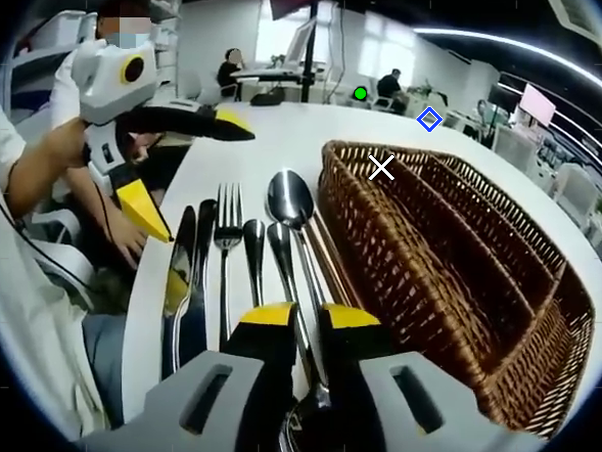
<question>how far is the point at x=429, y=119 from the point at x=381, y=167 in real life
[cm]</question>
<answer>377.5</answer>
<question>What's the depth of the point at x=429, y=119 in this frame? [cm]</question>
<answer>288.5</answer>
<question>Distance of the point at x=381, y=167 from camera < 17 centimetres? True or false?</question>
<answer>false</answer>
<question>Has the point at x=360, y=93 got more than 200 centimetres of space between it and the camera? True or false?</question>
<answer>true</answer>
